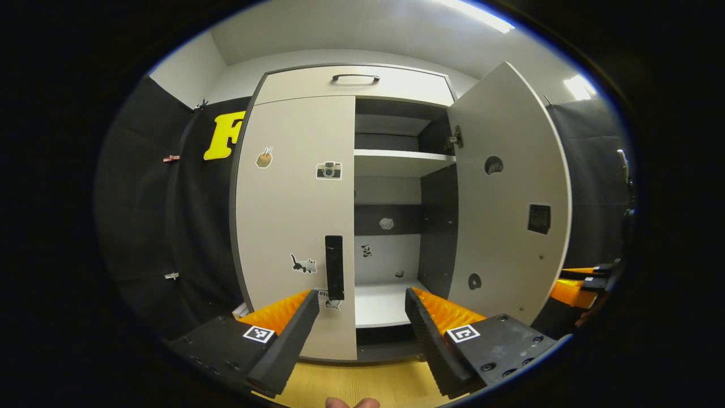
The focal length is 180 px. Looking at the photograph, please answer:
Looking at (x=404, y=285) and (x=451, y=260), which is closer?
(x=451, y=260)

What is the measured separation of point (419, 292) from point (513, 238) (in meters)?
0.193

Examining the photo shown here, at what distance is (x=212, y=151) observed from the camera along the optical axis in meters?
0.661

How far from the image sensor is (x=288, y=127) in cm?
34.3

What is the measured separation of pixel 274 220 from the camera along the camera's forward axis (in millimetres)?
343

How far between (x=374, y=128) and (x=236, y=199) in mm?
505

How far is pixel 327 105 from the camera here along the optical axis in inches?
13.76

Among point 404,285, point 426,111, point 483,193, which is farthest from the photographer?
point 404,285

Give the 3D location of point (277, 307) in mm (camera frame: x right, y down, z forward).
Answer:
(-62, 84, 105)

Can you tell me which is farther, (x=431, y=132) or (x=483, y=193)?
(x=431, y=132)

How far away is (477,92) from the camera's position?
233 mm

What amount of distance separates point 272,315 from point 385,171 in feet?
1.726

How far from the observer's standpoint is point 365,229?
64.9cm

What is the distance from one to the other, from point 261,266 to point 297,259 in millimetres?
92

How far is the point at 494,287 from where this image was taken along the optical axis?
0.221 m

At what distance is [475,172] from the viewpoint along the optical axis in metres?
0.303

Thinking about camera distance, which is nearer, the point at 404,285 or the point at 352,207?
the point at 352,207

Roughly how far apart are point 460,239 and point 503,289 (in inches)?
7.35

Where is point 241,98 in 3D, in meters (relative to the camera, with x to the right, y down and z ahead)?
(-0.701, -0.721, 0.693)

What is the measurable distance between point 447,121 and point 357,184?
38.8 cm

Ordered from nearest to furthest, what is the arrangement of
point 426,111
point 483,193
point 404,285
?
point 483,193 → point 426,111 → point 404,285

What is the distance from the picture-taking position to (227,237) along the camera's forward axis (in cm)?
69.3

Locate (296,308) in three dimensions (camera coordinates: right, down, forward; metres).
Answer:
(-0.049, 0.087, 0.110)
